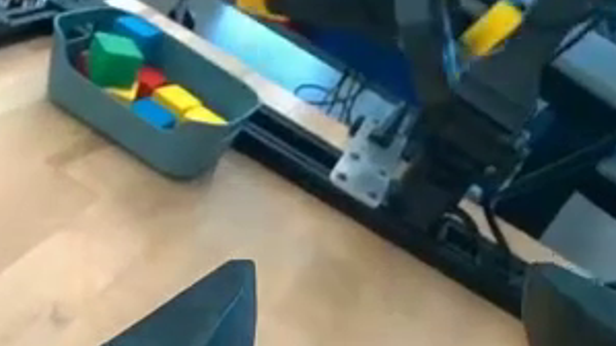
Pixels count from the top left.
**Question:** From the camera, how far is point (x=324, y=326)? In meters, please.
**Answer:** 0.448 m.

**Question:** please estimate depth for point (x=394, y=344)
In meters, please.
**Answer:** 0.465 m.

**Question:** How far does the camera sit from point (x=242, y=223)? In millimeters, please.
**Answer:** 501 mm.

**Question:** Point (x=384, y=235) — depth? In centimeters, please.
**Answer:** 58.0 cm.

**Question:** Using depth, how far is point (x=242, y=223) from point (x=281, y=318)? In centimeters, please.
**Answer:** 9.4 cm.

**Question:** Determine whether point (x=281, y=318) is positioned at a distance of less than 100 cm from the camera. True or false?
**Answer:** True.

